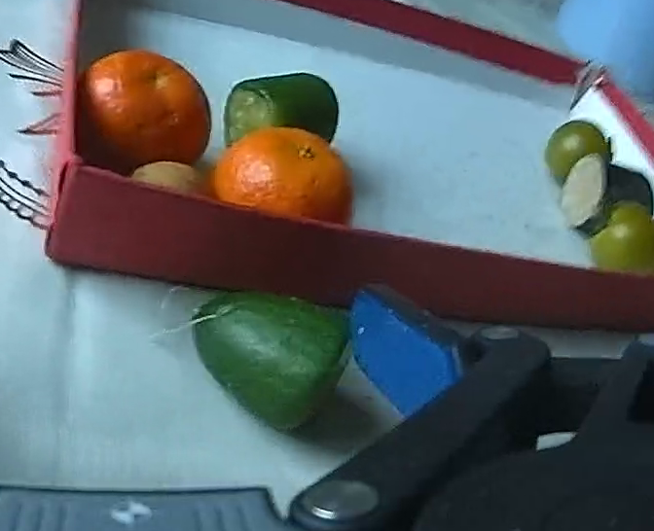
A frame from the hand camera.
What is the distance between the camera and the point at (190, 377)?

182 mm

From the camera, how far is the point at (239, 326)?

176 mm

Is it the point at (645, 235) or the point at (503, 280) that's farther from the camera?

The point at (645, 235)

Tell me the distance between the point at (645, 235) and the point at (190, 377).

211 mm

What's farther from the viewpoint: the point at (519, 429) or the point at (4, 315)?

The point at (4, 315)

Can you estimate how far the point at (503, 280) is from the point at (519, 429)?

139 mm

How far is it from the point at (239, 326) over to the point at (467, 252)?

76 mm

